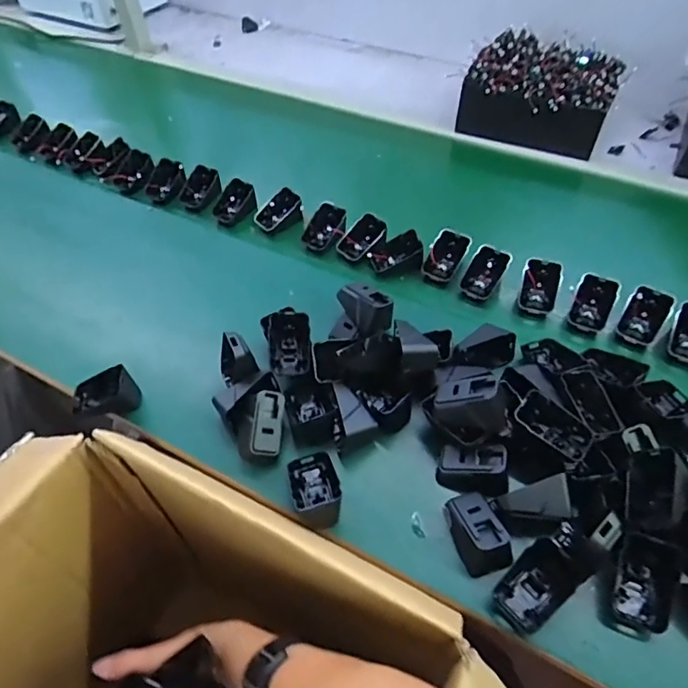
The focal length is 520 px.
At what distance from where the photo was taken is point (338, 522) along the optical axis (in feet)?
1.638

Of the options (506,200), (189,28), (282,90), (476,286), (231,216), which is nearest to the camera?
(476,286)

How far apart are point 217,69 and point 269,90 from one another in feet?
0.452

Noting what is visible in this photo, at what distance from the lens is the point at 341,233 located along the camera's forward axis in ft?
2.319

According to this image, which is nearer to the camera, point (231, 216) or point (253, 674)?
point (253, 674)

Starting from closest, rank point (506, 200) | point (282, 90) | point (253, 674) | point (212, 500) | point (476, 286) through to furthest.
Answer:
point (253, 674), point (212, 500), point (476, 286), point (506, 200), point (282, 90)

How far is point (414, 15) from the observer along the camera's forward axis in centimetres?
106.7

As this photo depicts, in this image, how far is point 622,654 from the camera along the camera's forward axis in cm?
41.4

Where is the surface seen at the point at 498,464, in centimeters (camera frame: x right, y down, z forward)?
(14.3, 11.2, 48.1)

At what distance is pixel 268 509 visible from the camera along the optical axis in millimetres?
504

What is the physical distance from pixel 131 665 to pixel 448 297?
0.515 meters

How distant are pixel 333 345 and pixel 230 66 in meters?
0.888

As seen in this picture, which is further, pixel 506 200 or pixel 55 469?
pixel 506 200

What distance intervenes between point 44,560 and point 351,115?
942mm

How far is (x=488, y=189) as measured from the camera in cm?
96.8

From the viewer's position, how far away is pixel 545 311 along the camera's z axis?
2.098 feet

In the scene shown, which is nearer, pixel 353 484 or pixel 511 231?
pixel 353 484

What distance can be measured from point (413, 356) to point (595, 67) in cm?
68.4

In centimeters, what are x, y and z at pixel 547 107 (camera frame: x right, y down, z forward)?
(32.3, -37.6, 82.5)

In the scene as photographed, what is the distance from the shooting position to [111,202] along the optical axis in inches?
32.24

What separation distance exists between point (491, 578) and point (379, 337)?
0.859 ft

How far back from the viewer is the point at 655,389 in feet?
1.810

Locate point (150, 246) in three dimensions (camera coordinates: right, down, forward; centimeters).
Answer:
(-29.0, -14.7, 78.0)
